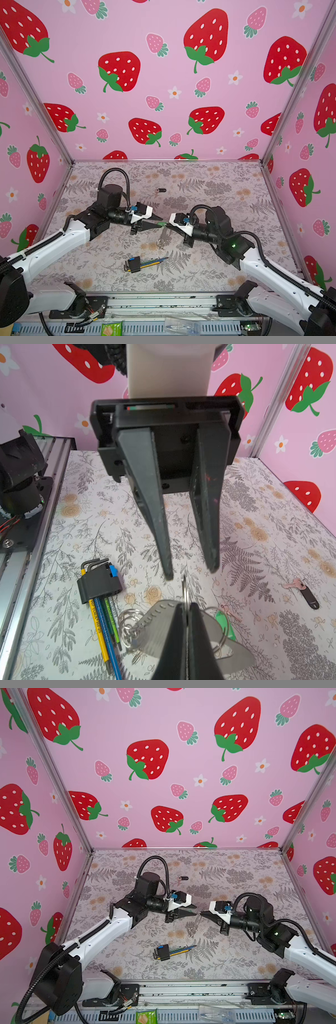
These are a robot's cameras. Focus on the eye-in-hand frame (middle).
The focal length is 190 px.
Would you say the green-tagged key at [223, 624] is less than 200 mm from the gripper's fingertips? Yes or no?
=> no
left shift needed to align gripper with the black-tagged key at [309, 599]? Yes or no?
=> no
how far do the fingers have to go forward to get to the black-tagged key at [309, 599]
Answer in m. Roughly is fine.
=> Around 0.20 m to go.
